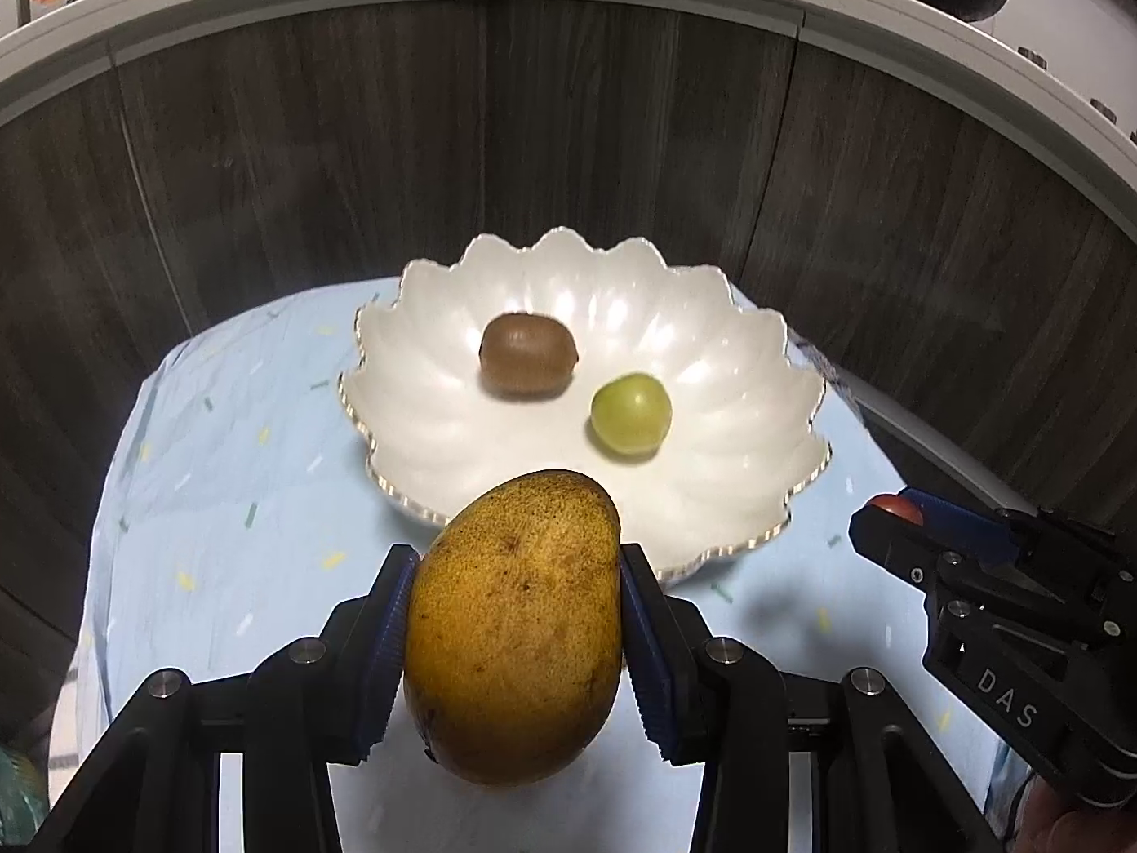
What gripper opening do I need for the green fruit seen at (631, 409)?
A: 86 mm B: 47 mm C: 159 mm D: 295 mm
B: 47 mm
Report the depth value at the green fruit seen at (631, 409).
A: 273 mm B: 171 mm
A: 273 mm
